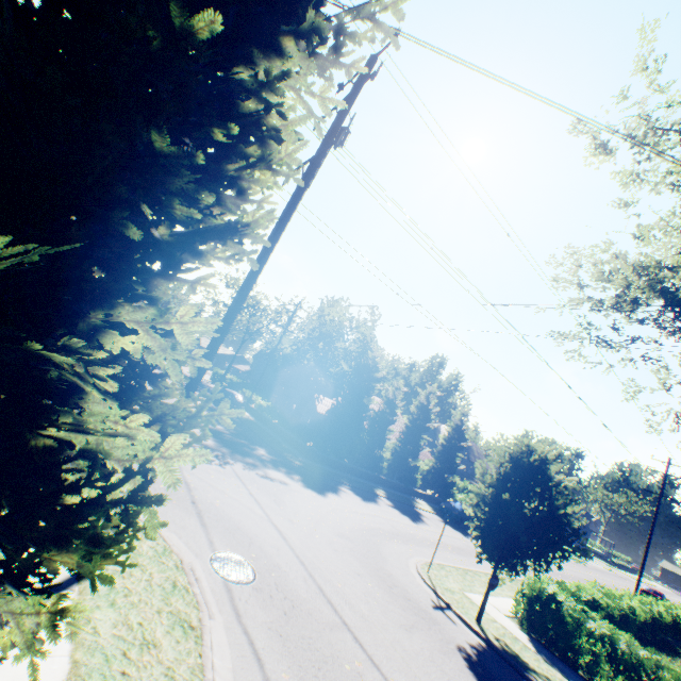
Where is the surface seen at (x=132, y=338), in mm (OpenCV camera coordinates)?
(-1902, -15, 3113)

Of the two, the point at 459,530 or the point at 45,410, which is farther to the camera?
the point at 459,530

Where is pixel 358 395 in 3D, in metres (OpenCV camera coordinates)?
(1.48, 4.63, 28.78)

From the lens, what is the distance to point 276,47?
3.73 meters

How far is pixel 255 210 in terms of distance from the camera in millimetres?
3719

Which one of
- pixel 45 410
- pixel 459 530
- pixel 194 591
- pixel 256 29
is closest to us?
pixel 45 410

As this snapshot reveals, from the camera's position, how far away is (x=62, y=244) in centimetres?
253

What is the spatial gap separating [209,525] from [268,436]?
719 inches

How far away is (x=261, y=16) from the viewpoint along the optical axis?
3473 millimetres

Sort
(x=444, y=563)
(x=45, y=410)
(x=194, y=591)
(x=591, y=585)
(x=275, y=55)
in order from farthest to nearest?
1. (x=591, y=585)
2. (x=444, y=563)
3. (x=194, y=591)
4. (x=275, y=55)
5. (x=45, y=410)

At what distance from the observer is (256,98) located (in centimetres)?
347

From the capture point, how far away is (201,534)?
27.9 feet

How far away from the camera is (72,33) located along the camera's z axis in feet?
8.11

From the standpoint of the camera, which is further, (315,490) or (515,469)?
(315,490)

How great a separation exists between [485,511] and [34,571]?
1288 cm

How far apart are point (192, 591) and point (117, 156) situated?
23.7ft

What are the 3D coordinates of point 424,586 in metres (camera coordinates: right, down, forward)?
(2.94, 8.66, 11.97)

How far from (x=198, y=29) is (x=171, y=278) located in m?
2.46

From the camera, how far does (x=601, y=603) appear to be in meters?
15.3

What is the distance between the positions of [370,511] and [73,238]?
2002cm

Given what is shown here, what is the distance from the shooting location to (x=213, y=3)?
3.57 m

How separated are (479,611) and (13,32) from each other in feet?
49.7

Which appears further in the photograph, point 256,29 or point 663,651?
point 663,651
